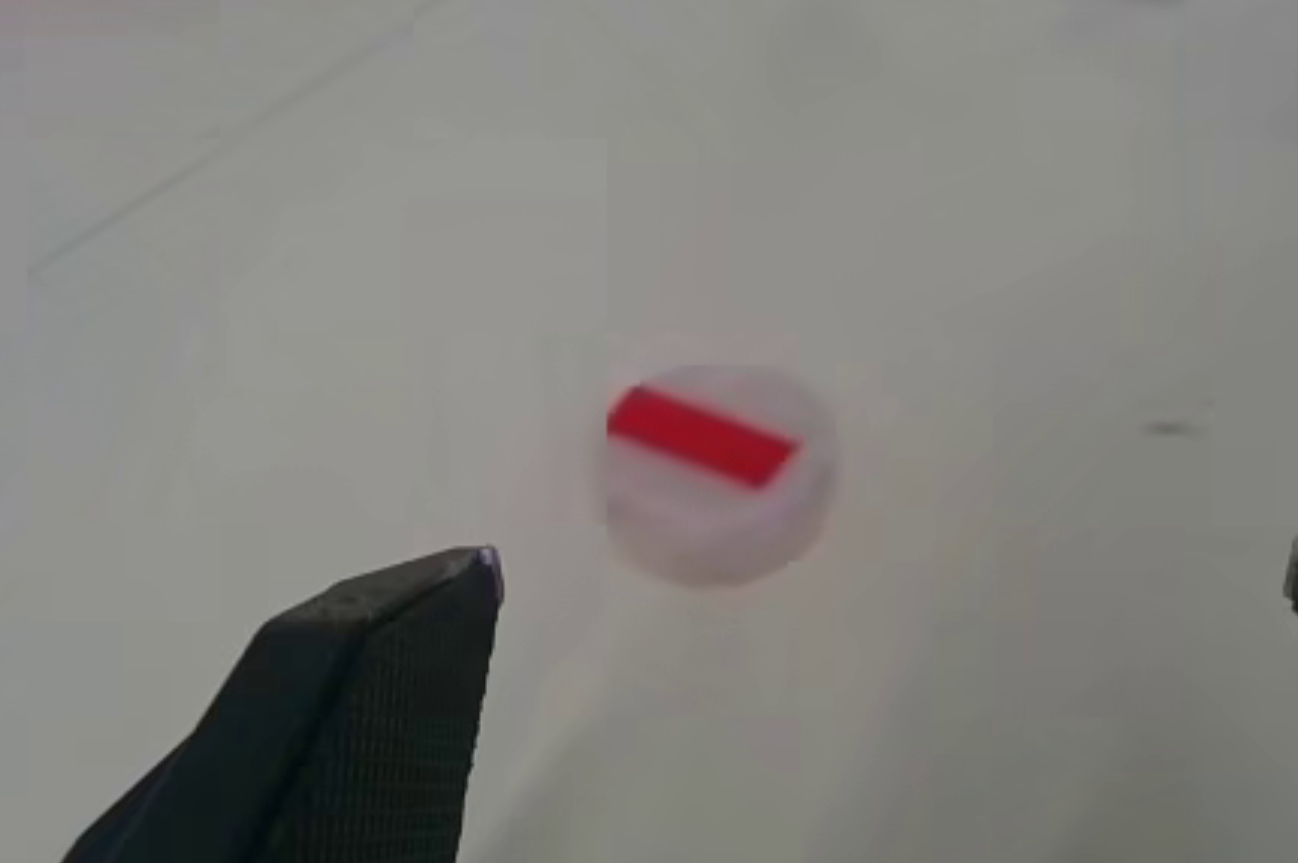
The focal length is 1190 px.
Operator: Tell me the width of the cap seen at [710, 472] in the real world.
A: 7.5cm
B: 3.5cm
Robot: B
Operator: Please report the distance between the lens and the cap seen at [710, 472].
A: 10.1cm
B: 17.2cm
Robot: B
